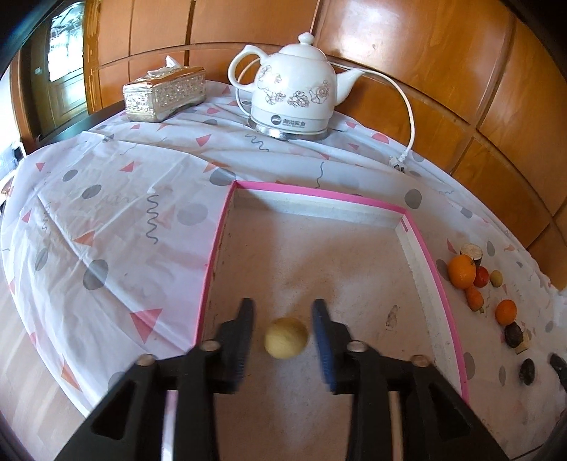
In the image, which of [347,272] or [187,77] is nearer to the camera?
[347,272]

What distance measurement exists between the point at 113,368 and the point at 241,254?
0.14 m

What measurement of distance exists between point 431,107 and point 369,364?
19.18 inches

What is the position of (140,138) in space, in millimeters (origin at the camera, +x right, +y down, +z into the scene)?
(-244, -186, 284)

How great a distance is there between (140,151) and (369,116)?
0.44m

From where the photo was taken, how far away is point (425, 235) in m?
0.24

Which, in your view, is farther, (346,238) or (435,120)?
(435,120)

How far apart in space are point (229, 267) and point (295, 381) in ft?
0.31

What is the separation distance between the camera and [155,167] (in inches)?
9.16

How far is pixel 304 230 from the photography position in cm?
20.1

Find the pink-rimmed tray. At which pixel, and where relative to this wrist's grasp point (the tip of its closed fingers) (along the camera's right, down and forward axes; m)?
(378,266), offset (0.091, -0.017, 0.060)

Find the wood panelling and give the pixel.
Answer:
[425,53]

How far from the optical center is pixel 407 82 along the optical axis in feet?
0.94

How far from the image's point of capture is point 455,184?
352 mm

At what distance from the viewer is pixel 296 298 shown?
0.16m

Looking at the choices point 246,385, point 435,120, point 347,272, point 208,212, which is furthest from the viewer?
point 435,120

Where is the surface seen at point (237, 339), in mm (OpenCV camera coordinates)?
(-17, 35, 77)

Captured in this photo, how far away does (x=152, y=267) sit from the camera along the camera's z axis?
0.502 ft

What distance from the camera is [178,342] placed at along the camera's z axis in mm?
123
